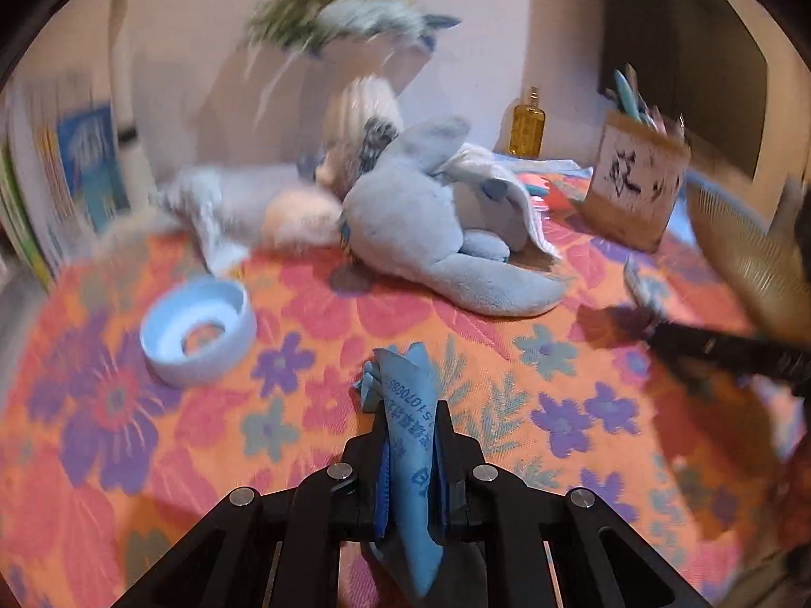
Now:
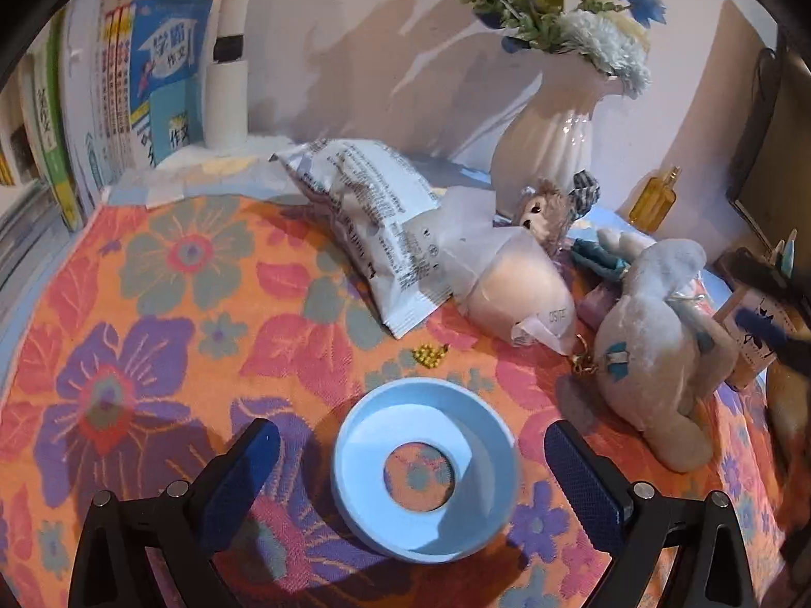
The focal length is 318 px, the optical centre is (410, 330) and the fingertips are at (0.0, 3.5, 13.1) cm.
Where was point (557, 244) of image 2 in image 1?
[348, 180]
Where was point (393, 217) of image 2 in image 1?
[206, 204]
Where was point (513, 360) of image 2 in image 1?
[296, 264]
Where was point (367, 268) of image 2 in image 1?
[199, 242]
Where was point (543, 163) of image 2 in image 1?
[345, 127]
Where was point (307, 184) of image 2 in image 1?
[167, 207]
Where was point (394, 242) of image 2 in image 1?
[207, 219]
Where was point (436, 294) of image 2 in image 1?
[247, 244]
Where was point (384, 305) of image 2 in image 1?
[207, 260]
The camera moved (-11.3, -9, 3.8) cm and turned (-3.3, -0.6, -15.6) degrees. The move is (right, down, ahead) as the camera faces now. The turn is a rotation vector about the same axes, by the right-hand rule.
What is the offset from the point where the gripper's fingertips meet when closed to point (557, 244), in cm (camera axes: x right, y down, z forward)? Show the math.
In image 1: (348, 180)
Lens distortion: too large to triangulate
Depth ≈ 19.6 cm
Right of the camera ≈ 10.1 cm
Down from the camera ≈ -5.9 cm
From the fingertips = (right, down, depth) − fingertips = (10.1, -5.9, 19.6) − (0.0, 3.5, 13.1) = (10.1, -9.4, 6.5) cm
Would closing now pinch that exact spot? no
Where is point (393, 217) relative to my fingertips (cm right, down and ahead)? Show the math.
In image 1: (206, 204)
Lens distortion: too large to triangulate
Depth ≈ 15.2 cm
Right of the camera ≈ -0.8 cm
Down from the camera ≈ -5.6 cm
From the fingertips = (right, down, depth) − fingertips = (-0.8, -5.6, 15.2) − (0.0, 3.5, 13.1) = (-0.8, -9.1, 2.1) cm
Would closing now pinch that exact spot? no
